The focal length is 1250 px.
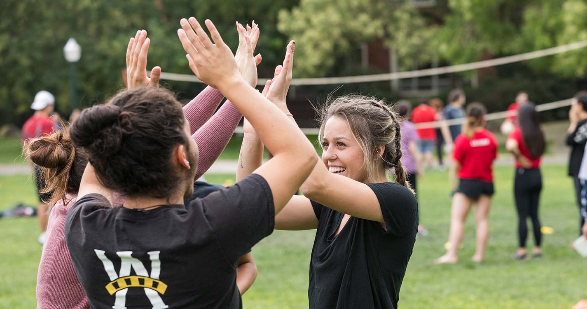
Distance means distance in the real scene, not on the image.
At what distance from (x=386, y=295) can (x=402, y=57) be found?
4361cm

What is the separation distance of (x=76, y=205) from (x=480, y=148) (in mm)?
11992

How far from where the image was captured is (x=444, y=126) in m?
28.8

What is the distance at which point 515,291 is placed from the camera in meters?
12.9

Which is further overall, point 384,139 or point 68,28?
point 68,28

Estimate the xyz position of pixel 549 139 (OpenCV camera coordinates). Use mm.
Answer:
(9609, -579, 46969)

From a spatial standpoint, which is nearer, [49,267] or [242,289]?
[49,267]

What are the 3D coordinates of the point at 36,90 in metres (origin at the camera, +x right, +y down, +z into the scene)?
(-10.92, -2.73, 53.12)

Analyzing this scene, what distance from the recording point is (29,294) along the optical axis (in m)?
12.9

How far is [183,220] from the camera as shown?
3469mm

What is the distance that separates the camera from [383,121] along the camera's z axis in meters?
5.04

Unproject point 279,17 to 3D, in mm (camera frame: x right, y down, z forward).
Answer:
(-550, -5392, 49156)

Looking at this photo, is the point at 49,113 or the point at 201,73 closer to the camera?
the point at 201,73

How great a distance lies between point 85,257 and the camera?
3.63 meters

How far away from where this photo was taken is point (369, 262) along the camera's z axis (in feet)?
15.5

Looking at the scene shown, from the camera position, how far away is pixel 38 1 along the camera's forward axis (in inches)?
1971

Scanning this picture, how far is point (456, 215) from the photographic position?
15.8 m

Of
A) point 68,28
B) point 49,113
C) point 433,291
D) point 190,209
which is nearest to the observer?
point 190,209

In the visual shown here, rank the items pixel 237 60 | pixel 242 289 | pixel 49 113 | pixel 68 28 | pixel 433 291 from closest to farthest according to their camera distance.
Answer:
pixel 237 60
pixel 242 289
pixel 433 291
pixel 49 113
pixel 68 28

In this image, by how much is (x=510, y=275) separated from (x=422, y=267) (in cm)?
135

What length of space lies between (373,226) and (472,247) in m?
12.7

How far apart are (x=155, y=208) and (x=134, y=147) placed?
0.23 metres

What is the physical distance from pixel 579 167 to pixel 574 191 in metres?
10.7
